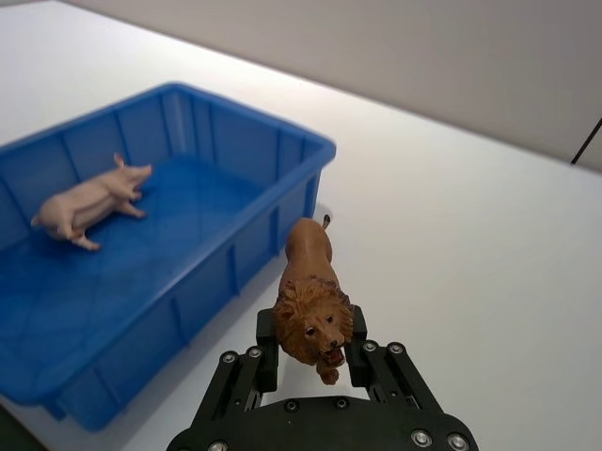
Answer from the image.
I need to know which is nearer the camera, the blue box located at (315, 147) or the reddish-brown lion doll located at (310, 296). The reddish-brown lion doll
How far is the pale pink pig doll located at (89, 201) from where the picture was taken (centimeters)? 27.4cm
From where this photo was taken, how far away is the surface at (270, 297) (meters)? 0.261m
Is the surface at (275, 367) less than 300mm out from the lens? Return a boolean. True
